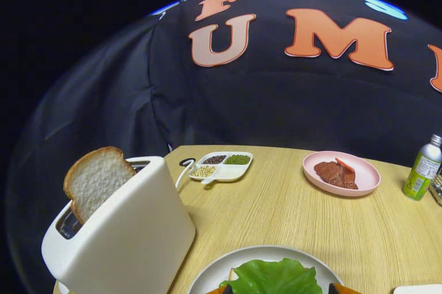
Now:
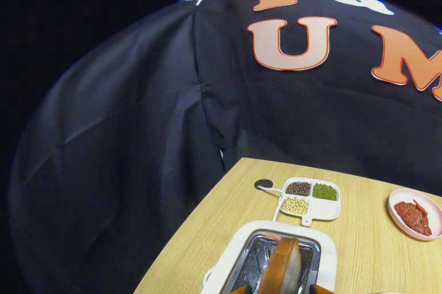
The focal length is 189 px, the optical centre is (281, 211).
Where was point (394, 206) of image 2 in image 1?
[313, 166]
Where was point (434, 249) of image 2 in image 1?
[364, 207]
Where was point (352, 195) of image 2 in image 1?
[269, 161]
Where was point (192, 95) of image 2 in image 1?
[143, 98]
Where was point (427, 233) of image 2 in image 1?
[351, 187]
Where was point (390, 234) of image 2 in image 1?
[302, 191]
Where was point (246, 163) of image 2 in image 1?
[181, 149]
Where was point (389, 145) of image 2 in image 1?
[316, 116]
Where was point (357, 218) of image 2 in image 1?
[265, 179]
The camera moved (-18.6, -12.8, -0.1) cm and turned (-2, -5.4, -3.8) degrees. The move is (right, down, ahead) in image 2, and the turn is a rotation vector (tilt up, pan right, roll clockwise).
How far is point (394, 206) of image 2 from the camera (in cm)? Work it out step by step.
Same point in image 1: (313, 166)
Lens distortion: too large to triangulate
Depth ≈ 48.6 cm
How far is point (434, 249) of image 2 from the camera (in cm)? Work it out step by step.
Same point in image 1: (364, 207)
Lens distortion: too large to triangulate
Depth ≈ 37.4 cm
